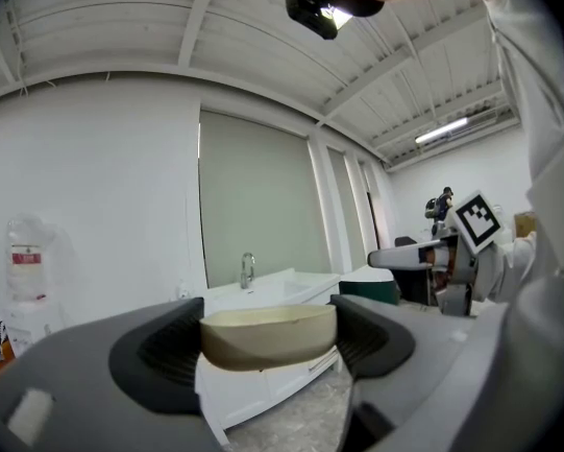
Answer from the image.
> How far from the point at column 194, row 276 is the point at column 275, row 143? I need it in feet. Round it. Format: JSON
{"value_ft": 5}
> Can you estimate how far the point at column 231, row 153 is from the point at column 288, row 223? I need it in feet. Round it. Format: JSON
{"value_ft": 3}
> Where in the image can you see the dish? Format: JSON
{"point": [269, 334]}
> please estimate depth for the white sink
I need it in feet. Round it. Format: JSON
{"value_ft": 4}
